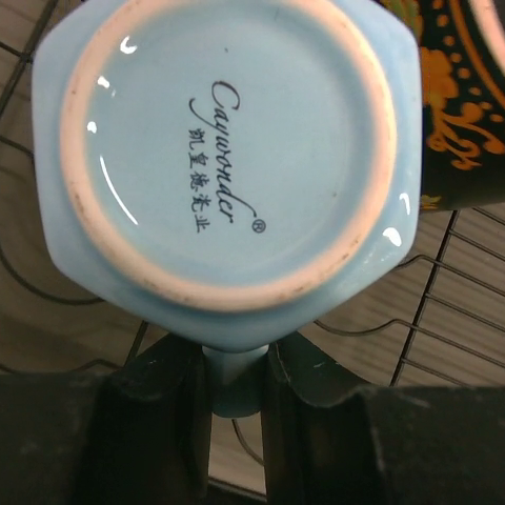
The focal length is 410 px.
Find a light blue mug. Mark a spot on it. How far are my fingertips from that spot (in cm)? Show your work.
Where the fingertips would meet: at (236, 306), depth ≈ 14.9 cm
Light blue mug: at (226, 144), depth ≈ 6.7 cm
Ahead = object depth − fingertip depth = 6.7 − 14.9 = -8.2 cm
Right of the fingertips ≈ -0.2 cm
Down from the fingertips ≈ -3.7 cm
Straight-line distance = √(ahead² + right² + down²) = √((-8.2)² + (-0.2)² + (-3.7)²) = 9.0 cm
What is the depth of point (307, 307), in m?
0.07
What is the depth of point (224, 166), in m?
0.07
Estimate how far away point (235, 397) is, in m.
0.11
